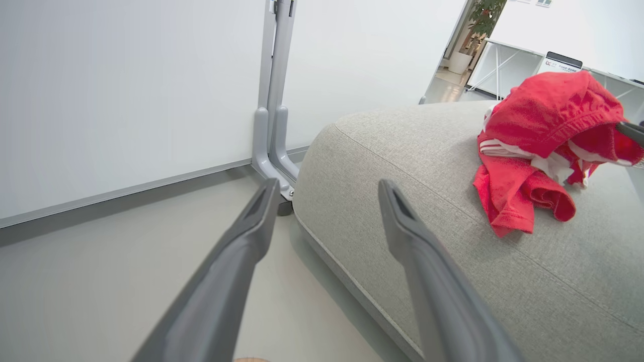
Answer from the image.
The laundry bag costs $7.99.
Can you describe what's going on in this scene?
Two grey gripper fingers reach into view in front of a light grey upholstered piece of furniture with a red and white garment lying on it. Large white panels with grey metal supports stand behind it on a pale floor. A potted plant and a white table-like frame can be seen in the background.
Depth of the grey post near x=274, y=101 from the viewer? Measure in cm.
68.1
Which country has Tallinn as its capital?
Estonia
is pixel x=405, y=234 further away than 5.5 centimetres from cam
Yes.
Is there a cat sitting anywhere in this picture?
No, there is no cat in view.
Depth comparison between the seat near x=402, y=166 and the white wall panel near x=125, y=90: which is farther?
white wall panel
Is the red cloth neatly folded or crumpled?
Crumpled
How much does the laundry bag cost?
The laundry bag costs $7.99.
